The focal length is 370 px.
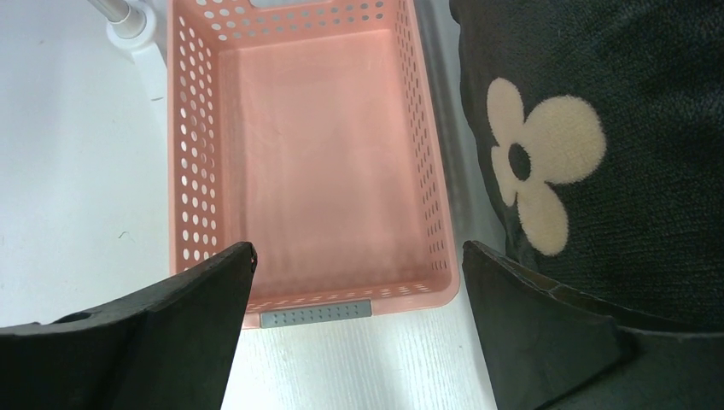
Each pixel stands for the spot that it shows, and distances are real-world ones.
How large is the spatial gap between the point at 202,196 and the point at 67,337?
11.26 inches

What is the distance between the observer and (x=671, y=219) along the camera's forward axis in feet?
0.414

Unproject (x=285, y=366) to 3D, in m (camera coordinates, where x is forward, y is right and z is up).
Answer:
(0.334, -0.068, -0.145)

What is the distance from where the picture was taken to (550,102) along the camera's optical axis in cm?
16.9

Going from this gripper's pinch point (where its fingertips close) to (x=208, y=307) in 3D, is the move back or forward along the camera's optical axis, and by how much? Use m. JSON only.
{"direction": "back", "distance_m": 0.044}

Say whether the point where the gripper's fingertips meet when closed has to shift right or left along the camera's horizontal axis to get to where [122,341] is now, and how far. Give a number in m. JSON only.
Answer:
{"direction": "left", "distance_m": 0.043}

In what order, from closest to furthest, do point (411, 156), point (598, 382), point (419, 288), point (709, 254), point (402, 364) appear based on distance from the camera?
point (598, 382), point (709, 254), point (419, 288), point (402, 364), point (411, 156)

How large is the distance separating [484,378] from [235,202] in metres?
0.282

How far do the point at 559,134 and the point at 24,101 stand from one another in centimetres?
51.6

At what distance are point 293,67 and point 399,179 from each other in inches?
6.46

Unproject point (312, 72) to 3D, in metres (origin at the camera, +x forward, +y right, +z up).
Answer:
(0.384, -0.049, 0.140)

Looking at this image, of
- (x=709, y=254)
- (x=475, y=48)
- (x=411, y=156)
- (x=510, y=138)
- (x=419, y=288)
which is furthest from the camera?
(x=411, y=156)

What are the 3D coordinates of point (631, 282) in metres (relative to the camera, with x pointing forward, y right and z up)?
(0.142, 0.105, -0.029)

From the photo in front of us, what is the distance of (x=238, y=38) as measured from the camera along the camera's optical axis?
37.6 centimetres

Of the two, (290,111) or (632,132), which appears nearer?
(632,132)

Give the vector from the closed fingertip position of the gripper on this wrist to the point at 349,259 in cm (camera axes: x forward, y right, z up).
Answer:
(19.8, -0.8, -3.3)

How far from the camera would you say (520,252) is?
0.747 feet

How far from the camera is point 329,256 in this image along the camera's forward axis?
0.349 metres

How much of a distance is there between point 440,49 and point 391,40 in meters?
0.053

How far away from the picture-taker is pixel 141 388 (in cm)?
7.4

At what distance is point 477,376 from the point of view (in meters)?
0.324

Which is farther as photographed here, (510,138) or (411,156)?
(411,156)

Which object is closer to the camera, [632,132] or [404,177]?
[632,132]

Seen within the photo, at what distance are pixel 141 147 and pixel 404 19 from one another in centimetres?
29.1

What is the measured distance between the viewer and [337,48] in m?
0.386

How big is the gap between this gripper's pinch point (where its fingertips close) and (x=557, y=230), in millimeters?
101

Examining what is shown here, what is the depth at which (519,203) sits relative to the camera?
212 mm
